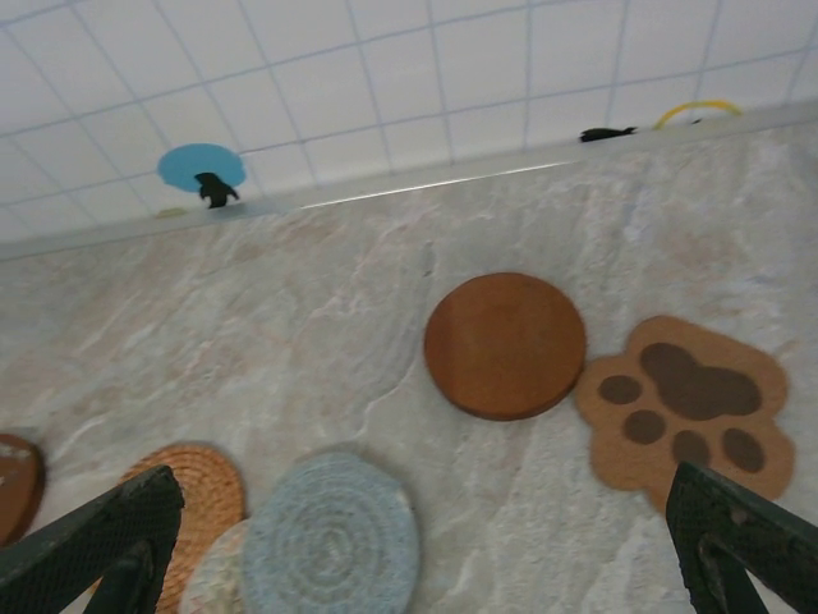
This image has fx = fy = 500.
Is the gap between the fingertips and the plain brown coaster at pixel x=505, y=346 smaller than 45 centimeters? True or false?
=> true
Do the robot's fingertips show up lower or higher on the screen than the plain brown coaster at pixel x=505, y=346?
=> lower
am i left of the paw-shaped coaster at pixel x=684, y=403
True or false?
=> true
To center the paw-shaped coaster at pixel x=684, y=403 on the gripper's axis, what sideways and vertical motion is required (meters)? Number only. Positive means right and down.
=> (0.155, 0.106)
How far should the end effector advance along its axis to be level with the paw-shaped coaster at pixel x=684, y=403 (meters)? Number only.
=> 0.170
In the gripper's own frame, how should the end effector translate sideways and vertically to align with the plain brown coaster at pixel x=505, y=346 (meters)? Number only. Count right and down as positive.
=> (0.056, 0.096)
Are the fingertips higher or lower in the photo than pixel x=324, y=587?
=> higher
